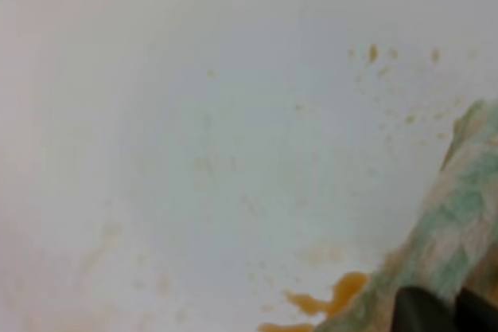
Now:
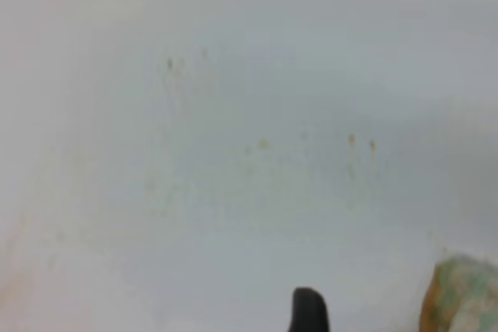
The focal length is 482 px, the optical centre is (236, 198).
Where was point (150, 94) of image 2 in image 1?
[324, 94]
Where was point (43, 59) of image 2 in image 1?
out of view
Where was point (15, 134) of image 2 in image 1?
[96, 87]
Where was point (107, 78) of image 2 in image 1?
[258, 36]
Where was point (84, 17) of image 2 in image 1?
out of view
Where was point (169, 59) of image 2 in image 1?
[369, 37]
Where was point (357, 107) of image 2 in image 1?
out of view
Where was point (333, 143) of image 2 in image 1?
out of view
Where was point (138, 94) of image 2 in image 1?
[304, 86]
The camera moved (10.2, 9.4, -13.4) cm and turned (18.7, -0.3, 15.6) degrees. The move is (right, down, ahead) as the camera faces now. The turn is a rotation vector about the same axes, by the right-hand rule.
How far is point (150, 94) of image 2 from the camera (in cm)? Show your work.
Same point in image 1: (324, 94)
Lens distortion: small
With the camera's turn undone = (324, 94) rotated by (-18.7, 0.3, -15.6) degrees = (315, 231)
Disparity in x = 315 - 150 = 165 px
Pixels from centre = 315 - 236 = 79 px
Depth = (focal length * move right - pixels from centre * move ahead) / disparity = (482 * 10.2 - 79 * (-13.4)) / 165 = (4916.4 - (-1058.6)) / 165 = 5975 / 165 = 36.2 cm
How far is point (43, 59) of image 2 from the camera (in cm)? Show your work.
Same point in image 1: out of view, so can't triangulate
Estimated depth ≈ 41.0 cm
